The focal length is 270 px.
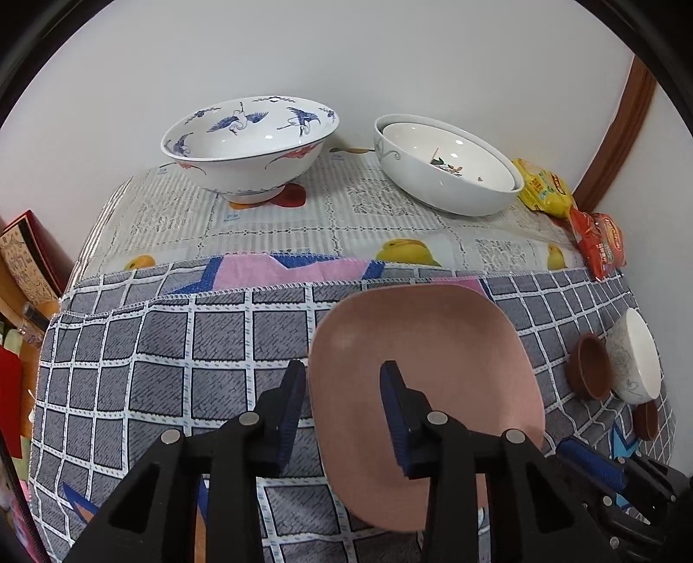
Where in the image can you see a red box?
(30,251)

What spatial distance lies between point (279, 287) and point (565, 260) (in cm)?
38.3

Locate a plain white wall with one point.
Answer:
(390, 56)

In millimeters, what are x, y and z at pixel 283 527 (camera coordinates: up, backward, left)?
(-126, -106, 33)

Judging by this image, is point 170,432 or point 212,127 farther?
point 212,127

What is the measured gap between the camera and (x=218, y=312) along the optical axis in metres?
0.171

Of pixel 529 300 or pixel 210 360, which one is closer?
pixel 210 360

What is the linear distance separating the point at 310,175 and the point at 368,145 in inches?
4.90

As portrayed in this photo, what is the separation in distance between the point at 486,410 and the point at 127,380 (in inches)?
9.40

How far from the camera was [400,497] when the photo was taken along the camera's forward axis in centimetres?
10.8

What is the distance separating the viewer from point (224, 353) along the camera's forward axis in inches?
6.35

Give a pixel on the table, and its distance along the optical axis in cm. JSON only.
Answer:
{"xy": [269, 225], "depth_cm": 23.8}

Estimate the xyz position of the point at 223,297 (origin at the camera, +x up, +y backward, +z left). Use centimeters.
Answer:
(0.3, -17.6, 8.4)

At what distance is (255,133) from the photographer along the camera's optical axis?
27.5 cm

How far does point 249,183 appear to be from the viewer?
20.0 cm

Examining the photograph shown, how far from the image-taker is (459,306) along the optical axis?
0.172 meters

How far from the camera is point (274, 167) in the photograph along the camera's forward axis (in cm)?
19.3

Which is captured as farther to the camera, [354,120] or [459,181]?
[354,120]

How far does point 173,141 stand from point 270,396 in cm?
26.4

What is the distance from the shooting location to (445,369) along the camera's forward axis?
162mm
